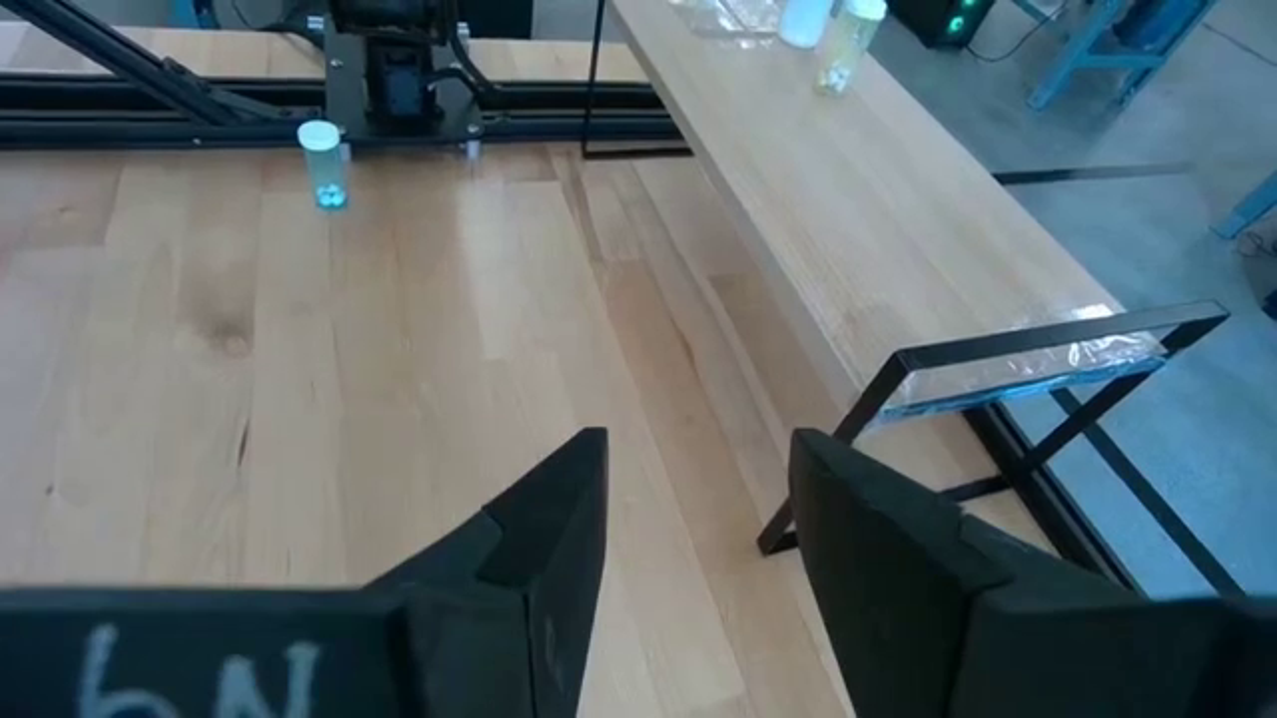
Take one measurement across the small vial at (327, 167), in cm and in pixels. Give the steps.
Real span ~ 6.8 cm
Endpoints: (314, 119), (339, 208)
Span in pixels = sqrt((339 - 314)**2 + (208 - 119)**2) = 92 px
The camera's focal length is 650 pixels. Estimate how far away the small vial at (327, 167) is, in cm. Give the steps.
Distance = focal length * real span / span in pixels = 650 * 6.8 / 92 = 48.0 cm
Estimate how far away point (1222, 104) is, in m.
3.305
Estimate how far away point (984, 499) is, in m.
0.440
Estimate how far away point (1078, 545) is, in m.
0.413
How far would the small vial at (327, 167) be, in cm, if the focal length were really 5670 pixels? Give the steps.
Distance = focal length * real span / span in pixels = 5670 * 6.8 / 92 = 419.1 cm
